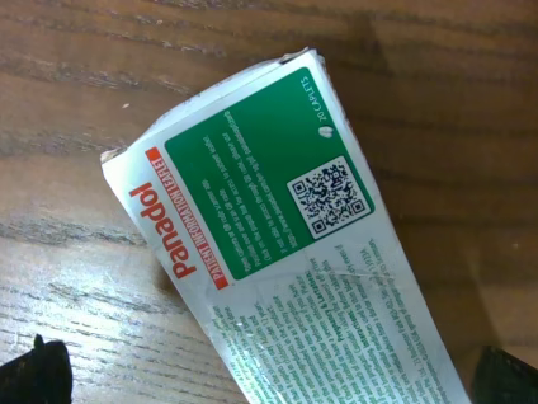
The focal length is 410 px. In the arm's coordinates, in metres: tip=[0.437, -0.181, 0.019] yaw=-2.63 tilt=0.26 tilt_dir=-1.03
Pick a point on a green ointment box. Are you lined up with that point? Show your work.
Green ointment box: at (244, 186)
Going straight down, the gripper lands at: (269, 378)
Error right in the picture ≈ -0.006 m
Error up in the picture ≈ 0.045 m
Picture right, in the arm's axes = (cos(yaw), sin(yaw)) = (cos(-2.63), sin(-2.63)) = (-0.872, -0.490)
Picture up, in the arm's axes = (-sin(yaw), cos(yaw)) = (0.490, -0.872)
Move = error right · picture right + error up · picture up = -0.006 · (-0.872, -0.490) + 0.045 · (0.490, -0.872) = (0.027, -0.036) m
Goal = tip + move = (0.437, -0.181) + (0.027, -0.036) = (0.464, -0.217) m
Length of the move = √(0.027² + (-0.036)²) = 0.045 m
Lined up (within 0.02 m)? 0.045 ≥ 0.02, so no
